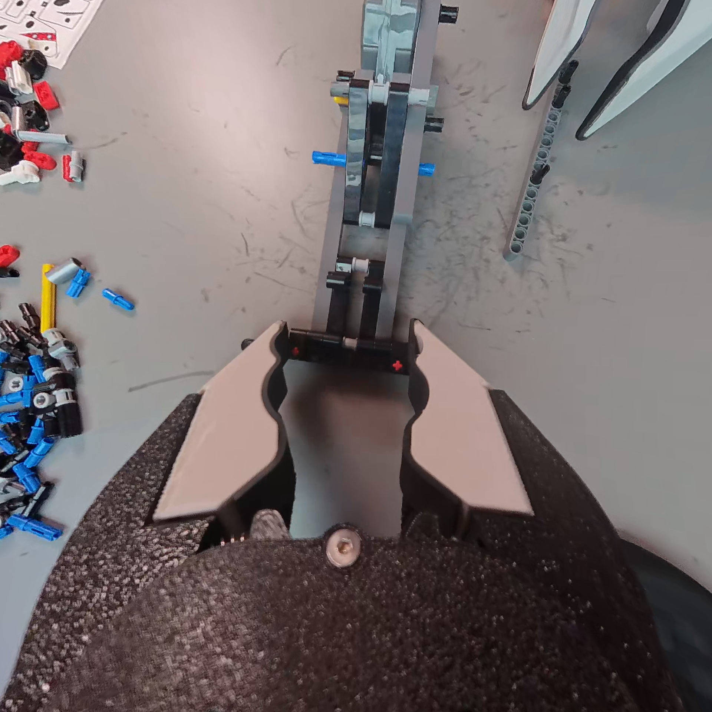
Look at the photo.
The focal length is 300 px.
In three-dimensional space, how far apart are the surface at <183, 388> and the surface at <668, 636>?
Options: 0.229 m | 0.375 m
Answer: 0.229 m
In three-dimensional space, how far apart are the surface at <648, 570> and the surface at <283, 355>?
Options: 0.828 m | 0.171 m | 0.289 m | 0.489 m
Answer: 0.171 m
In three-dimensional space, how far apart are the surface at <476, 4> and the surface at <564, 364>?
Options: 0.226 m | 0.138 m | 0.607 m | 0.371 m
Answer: 0.226 m
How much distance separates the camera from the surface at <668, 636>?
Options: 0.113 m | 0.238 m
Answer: 0.113 m
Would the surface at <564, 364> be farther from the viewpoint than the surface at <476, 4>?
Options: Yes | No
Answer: No
